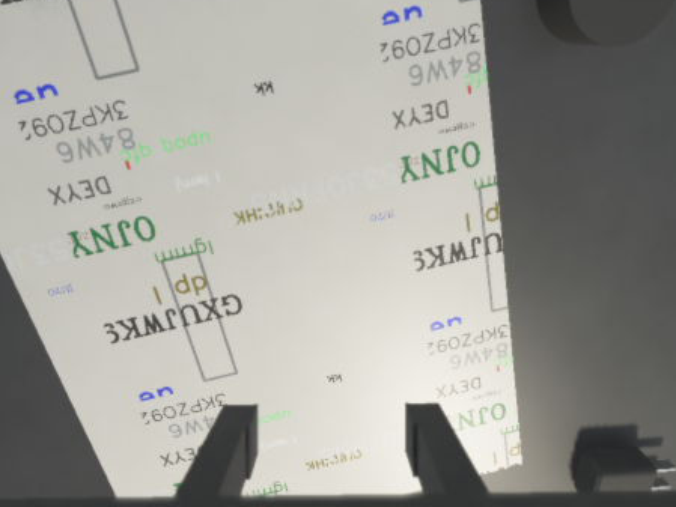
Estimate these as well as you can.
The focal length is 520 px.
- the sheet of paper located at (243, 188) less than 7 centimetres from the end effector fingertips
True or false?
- False.
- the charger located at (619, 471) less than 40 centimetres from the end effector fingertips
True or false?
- True.
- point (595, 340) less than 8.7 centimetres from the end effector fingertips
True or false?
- False.
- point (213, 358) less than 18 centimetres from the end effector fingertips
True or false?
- True.
